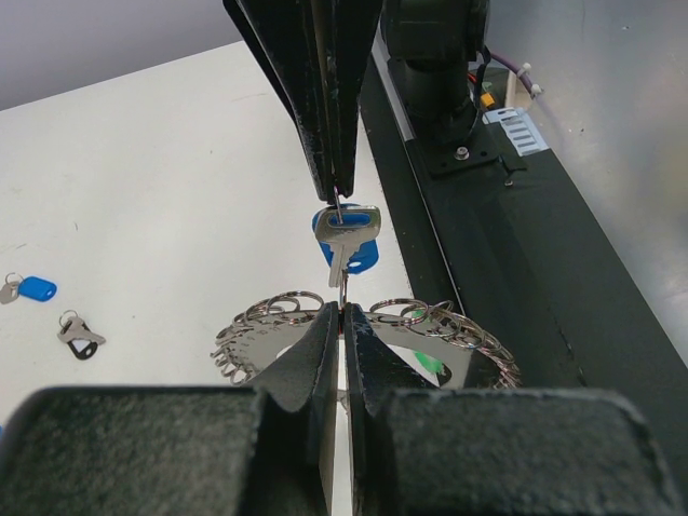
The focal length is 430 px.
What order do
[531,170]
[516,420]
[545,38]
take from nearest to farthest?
[516,420]
[531,170]
[545,38]

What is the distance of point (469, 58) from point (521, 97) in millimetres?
116

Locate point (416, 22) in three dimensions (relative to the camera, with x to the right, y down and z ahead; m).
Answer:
(0.059, -0.192, 0.345)

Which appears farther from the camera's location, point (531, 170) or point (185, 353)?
point (531, 170)

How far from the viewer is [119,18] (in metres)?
0.614

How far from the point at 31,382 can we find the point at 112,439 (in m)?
0.450

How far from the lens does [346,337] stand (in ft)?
0.391

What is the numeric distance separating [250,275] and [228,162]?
159 millimetres

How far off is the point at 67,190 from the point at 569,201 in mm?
556

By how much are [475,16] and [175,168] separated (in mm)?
353

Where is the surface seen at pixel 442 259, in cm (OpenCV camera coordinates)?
(8.7, 0.1, 37.7)

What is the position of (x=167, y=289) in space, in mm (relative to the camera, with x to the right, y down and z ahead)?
(-170, 31, 407)

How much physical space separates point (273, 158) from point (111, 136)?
24.3cm

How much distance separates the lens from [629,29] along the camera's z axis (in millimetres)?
475

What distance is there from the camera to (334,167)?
135 millimetres

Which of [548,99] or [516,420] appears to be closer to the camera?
[516,420]

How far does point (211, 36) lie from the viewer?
0.650 meters

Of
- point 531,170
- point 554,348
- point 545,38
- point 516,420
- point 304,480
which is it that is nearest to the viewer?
point 516,420

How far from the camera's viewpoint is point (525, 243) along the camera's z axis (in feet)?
1.183

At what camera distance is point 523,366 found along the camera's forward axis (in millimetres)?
310

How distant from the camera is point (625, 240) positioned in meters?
0.346

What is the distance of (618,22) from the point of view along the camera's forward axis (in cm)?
48.5

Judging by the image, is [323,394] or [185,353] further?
[185,353]
